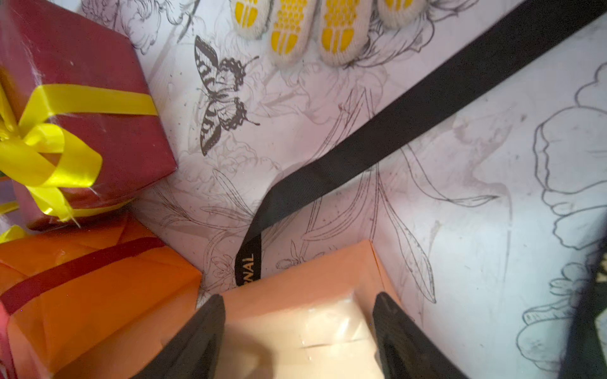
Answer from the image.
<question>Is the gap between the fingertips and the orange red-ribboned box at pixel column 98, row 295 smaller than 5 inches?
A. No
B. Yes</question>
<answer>A</answer>
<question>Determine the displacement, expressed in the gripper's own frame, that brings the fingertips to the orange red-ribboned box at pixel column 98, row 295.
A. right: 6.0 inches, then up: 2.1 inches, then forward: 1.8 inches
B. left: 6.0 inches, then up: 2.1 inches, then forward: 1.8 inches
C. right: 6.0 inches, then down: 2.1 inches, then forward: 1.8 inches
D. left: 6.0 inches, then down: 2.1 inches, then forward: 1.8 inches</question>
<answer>D</answer>
